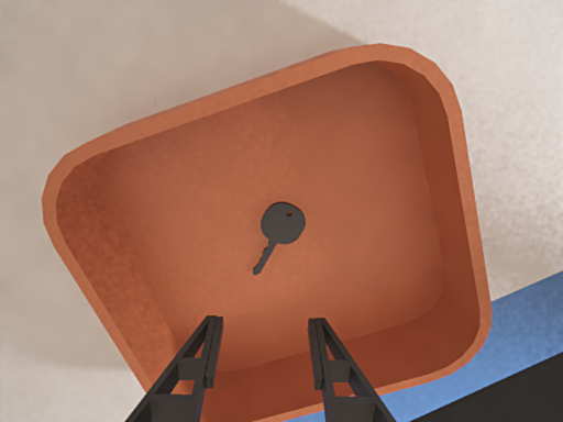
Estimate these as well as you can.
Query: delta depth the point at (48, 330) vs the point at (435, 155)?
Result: 6.8 cm
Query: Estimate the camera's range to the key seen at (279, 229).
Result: 24.5 cm
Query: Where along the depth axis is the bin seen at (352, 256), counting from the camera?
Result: 25.8 cm
